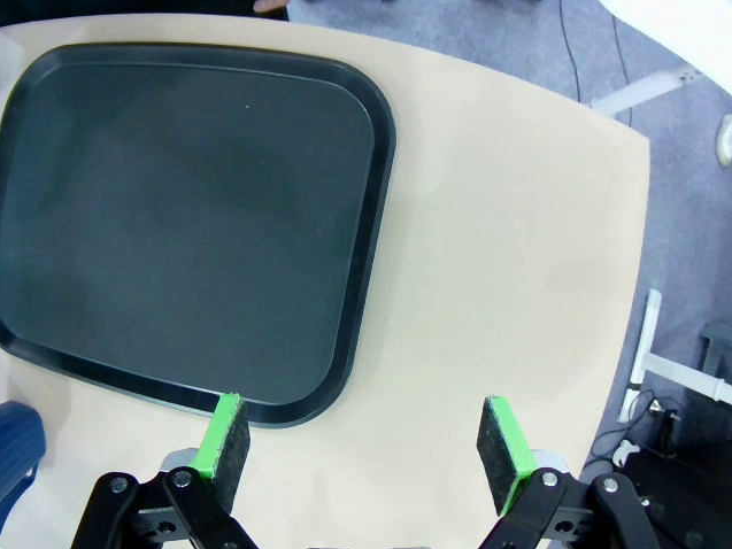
Depth of point (x=530, y=372) from the viewer, in centimetres?

roughly 32.0 centimetres

Between point (x=629, y=400) and point (x=293, y=425), how far is it, in centimetres?

roughly 149.8 centimetres

Is point (x=567, y=142) at a shallower depth than point (x=605, y=16)? Write 1 for yes and 0 for no.

1

the depth at point (x=69, y=38), in centimetres?

roughly 26.2 centimetres

distance from camera to point (x=629, y=400), in centimetres?

roughly 129.4 centimetres

What is the depth value of point (x=293, y=425), in centimetres?

roughly 28.6 centimetres

